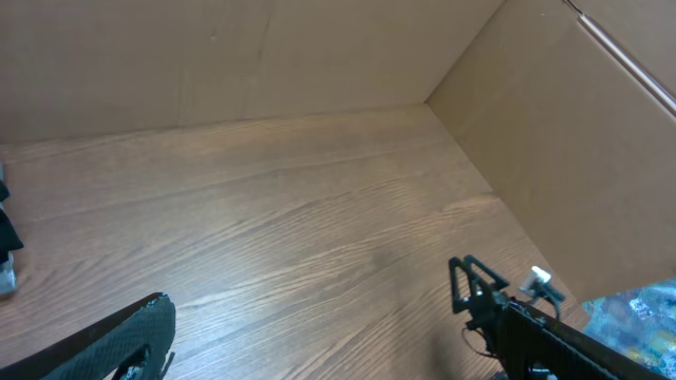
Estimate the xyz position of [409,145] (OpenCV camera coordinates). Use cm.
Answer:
(21.3, -14.0, 104.3)

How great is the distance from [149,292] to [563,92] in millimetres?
1040

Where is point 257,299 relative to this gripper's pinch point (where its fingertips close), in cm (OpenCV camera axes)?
(-14.4, 15.8, 51.1)

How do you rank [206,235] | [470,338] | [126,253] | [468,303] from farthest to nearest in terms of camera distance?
[470,338] → [206,235] → [126,253] → [468,303]

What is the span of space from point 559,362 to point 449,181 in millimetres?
996

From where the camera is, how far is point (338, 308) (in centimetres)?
65.7

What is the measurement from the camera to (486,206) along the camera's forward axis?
1.024 m

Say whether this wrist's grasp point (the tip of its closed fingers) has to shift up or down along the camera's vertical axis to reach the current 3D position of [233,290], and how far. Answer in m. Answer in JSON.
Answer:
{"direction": "down", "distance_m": 0.141}

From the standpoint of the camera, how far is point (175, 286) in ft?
1.854

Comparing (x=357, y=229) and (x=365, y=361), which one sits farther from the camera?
(x=357, y=229)

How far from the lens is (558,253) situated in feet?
3.213

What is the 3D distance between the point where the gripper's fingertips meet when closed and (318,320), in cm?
57.3

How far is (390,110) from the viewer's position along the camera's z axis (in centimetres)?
110.9

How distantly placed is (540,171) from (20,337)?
115.4cm

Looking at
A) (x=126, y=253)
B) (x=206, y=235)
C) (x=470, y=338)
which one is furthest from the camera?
(x=470, y=338)

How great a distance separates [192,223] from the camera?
63.8cm

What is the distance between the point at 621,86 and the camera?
31.20 inches

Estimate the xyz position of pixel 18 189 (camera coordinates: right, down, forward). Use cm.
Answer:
(-52.3, -0.3, 55.3)

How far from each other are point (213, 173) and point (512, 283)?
2.573 ft

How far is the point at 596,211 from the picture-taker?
2.906 ft

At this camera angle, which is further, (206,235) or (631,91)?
(631,91)

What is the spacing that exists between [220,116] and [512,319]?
0.784 metres

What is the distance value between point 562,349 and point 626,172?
0.996 metres

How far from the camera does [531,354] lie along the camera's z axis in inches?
3.15

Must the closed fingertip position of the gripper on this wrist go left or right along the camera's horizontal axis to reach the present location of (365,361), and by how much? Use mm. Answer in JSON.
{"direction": "right", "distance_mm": 50}

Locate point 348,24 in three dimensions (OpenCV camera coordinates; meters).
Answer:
(0.019, -0.352, 0.724)
